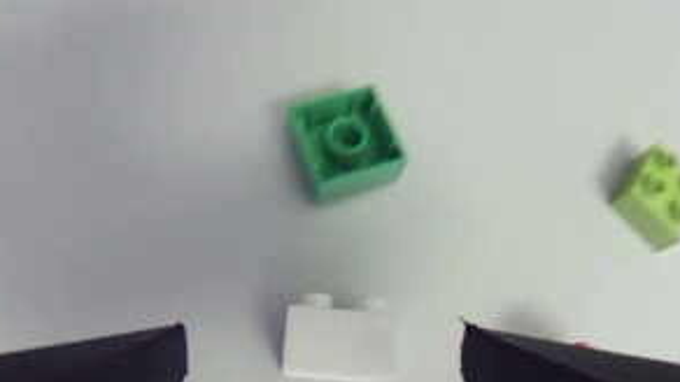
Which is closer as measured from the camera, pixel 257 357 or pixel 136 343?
pixel 136 343

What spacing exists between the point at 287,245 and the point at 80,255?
75mm

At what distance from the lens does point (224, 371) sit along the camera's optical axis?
0.164m

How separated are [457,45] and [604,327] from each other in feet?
0.437

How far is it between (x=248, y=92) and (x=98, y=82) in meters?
0.063

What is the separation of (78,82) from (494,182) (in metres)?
0.174

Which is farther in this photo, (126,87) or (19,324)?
(126,87)

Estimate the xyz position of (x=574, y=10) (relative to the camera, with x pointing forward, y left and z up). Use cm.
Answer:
(24.3, -12.0, 9.3)

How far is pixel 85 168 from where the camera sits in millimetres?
185

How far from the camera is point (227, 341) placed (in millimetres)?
167

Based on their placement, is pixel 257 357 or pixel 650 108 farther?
pixel 650 108

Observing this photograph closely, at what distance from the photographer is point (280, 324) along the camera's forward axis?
6.76 inches

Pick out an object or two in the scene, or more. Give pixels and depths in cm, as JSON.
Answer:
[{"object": "green brick", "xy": [350, 140], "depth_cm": 18.4}, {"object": "white brick", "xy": [341, 334], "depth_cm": 14.2}]

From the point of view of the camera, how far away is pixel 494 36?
0.751 ft

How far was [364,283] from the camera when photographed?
18.0 centimetres

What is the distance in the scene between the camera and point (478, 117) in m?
0.210

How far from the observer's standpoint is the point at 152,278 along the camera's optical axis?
0.173 metres

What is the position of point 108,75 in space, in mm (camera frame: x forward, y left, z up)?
(201, 96, 48)
